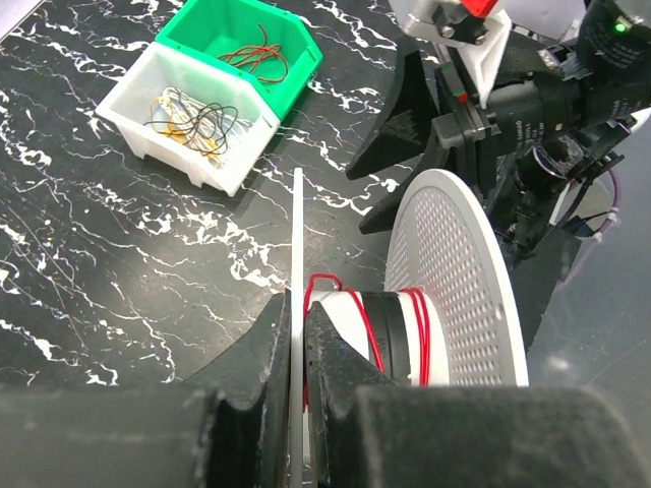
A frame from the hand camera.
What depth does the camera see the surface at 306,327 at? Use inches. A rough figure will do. Maybe 4 inches.
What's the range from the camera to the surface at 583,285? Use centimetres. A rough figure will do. The depth is 54 centimetres.
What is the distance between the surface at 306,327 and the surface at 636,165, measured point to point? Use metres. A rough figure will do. They're about 0.66 metres apart.
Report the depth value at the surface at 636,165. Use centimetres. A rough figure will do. Around 61 centimetres.
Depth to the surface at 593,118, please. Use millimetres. I'd estimate 282 millimetres.
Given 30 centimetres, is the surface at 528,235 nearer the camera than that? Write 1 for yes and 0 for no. 0
